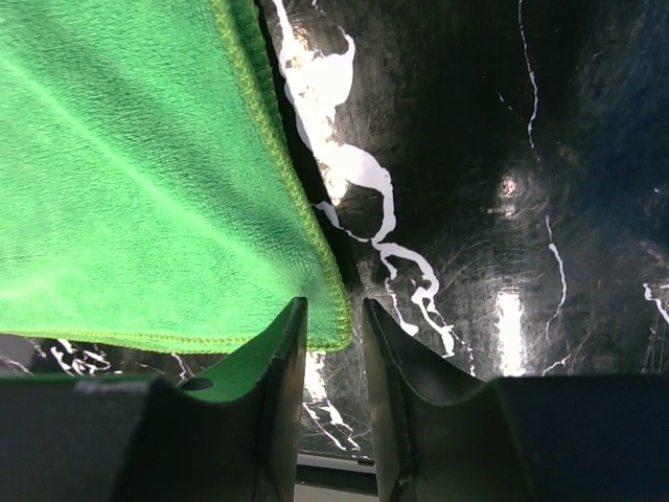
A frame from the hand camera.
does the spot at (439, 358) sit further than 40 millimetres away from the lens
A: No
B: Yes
B
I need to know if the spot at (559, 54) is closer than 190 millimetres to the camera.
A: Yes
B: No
A
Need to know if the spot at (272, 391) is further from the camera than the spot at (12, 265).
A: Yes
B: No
B
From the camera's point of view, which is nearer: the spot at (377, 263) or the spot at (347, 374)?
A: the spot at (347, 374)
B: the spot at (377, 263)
B
